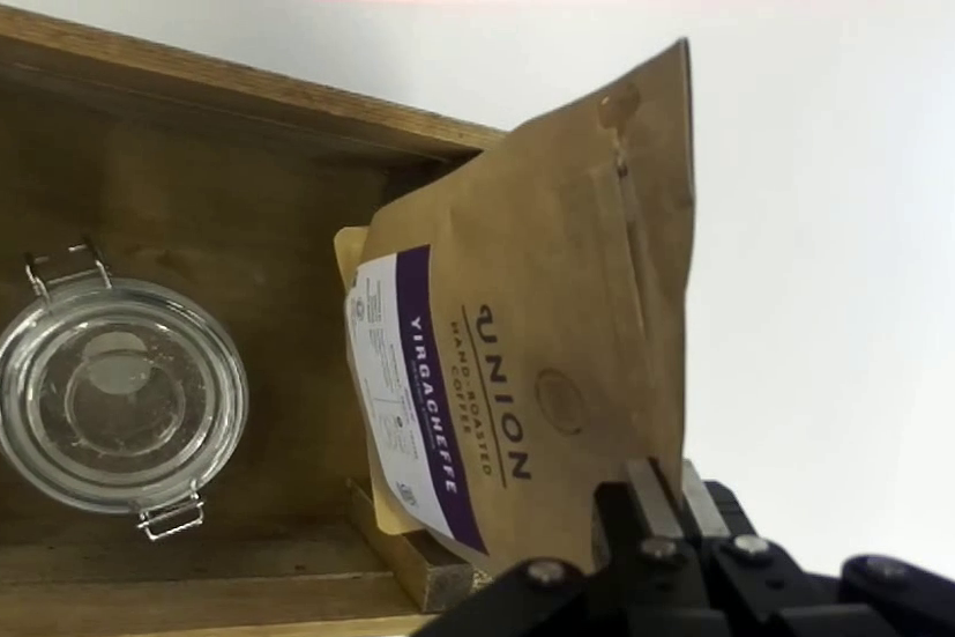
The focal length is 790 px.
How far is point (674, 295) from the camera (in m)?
0.151
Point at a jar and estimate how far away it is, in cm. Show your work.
Position in the image: (113, 379)
Opposite edges: (67, 503), (158, 285)
Apparent size = √((158 - 67)² + (503 - 285)²) = 236 px
True size ≈ 9.2 cm
Depth = focal length · true size / apparent size = 790 · 9.2 / 236 = 30.8 cm
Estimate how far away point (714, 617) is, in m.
0.102
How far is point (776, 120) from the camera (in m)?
0.553
